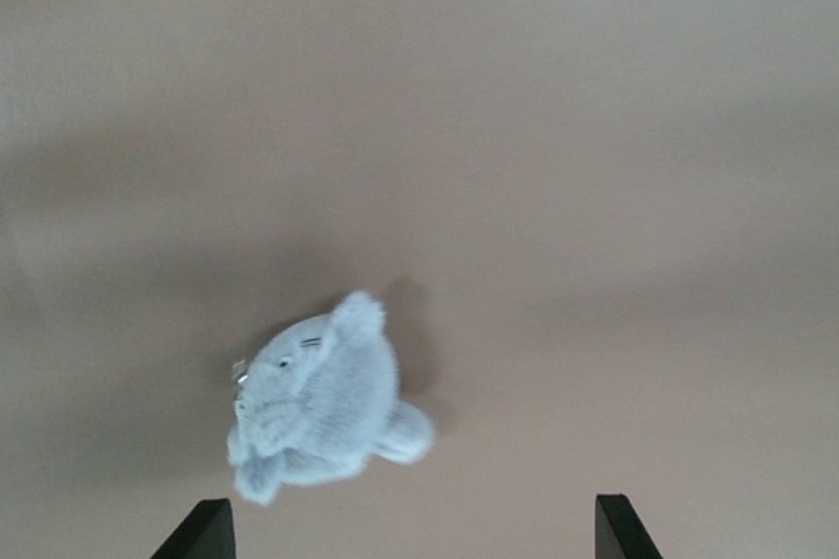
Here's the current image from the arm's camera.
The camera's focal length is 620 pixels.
* **the white fluffy plush toy distance along gripper axis:** 15.8 cm
* **lateral correction for the white fluffy plush toy:** 5.9 cm left
